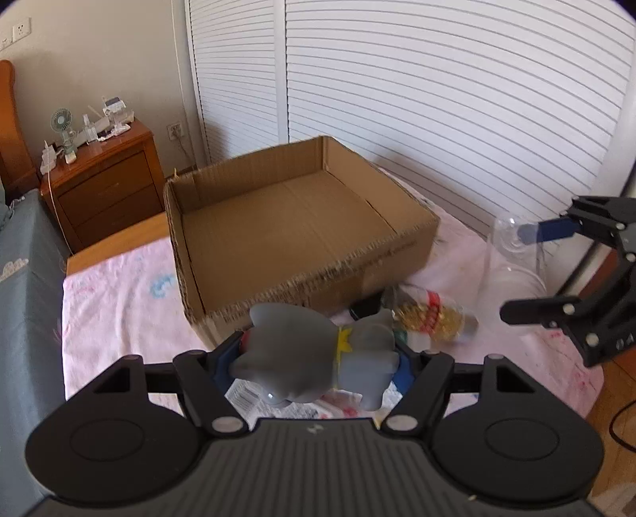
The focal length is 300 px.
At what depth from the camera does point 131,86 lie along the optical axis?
3.190 feet

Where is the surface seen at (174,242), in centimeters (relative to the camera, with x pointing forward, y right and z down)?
(27.2, -14.0, -2.4)

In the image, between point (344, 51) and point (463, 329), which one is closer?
point (463, 329)

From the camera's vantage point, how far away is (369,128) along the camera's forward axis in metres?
0.59

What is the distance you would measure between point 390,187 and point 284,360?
0.886 ft

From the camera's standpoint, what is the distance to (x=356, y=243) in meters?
0.34

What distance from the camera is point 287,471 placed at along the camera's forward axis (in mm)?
45

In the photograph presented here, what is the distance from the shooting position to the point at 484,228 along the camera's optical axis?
0.50 m

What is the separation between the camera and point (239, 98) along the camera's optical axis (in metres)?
0.95

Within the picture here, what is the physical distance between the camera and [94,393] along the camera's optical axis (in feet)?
0.20

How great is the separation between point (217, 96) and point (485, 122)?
3.562ft

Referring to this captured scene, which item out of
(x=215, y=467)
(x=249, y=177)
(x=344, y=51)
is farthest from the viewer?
(x=344, y=51)

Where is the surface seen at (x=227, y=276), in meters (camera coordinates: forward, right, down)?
(0.312, -0.094, 0.010)

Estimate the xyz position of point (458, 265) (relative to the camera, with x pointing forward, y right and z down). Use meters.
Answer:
(0.338, 0.178, -0.002)

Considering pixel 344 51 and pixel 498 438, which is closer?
pixel 498 438

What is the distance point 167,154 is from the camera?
132.6 cm

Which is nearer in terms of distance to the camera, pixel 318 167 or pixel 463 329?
pixel 463 329

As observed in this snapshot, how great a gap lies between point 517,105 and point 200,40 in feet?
4.06

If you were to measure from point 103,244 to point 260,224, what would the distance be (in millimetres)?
258

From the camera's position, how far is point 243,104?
94.8 centimetres

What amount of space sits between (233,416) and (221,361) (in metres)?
0.05

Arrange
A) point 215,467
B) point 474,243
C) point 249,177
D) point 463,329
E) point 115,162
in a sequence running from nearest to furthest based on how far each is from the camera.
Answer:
point 215,467, point 463,329, point 474,243, point 249,177, point 115,162
